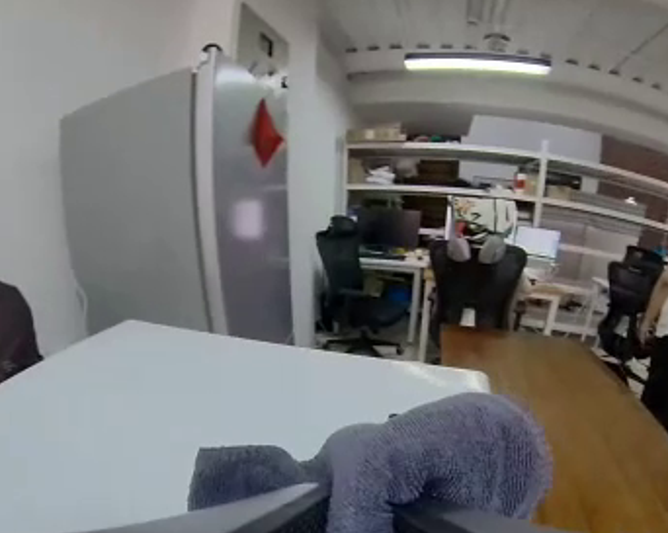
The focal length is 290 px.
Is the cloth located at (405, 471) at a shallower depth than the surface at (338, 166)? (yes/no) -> yes
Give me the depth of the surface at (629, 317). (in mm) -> 1521 mm
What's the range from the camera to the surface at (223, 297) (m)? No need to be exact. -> 0.69 m
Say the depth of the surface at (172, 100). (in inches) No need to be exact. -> 24 in
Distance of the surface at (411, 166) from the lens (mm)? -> 4047 mm
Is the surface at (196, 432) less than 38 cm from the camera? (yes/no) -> yes
